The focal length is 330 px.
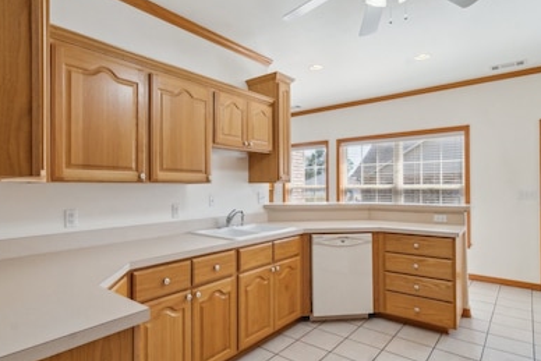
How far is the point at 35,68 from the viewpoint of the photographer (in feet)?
2.52

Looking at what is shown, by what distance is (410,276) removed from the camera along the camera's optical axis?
2887 millimetres

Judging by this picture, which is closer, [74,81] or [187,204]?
[74,81]

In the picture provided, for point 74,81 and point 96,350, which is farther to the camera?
point 74,81

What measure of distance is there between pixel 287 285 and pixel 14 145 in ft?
7.57

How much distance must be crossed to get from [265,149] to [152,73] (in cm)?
124

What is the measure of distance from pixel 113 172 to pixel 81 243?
1.59ft

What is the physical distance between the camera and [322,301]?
2.93 m

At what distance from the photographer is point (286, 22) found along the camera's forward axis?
9.06 feet

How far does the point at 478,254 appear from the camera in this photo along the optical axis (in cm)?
431

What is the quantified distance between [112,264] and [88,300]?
550 mm

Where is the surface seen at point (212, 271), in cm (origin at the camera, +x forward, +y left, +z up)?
(203, 37, -57)

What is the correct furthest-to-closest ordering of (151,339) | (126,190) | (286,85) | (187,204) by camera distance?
1. (286,85)
2. (187,204)
3. (126,190)
4. (151,339)

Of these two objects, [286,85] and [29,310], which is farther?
[286,85]

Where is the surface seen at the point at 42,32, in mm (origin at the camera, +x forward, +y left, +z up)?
(793, 561, 360)

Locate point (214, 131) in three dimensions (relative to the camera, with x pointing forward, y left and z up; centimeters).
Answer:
(253, 44, 36)

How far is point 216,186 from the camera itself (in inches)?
115

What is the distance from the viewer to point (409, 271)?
9.49ft

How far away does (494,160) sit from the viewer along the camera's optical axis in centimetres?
426

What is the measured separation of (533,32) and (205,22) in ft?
9.24

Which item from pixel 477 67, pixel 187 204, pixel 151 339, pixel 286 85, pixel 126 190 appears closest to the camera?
pixel 151 339

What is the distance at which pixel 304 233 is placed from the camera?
293 cm

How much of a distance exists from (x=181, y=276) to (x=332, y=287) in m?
1.56
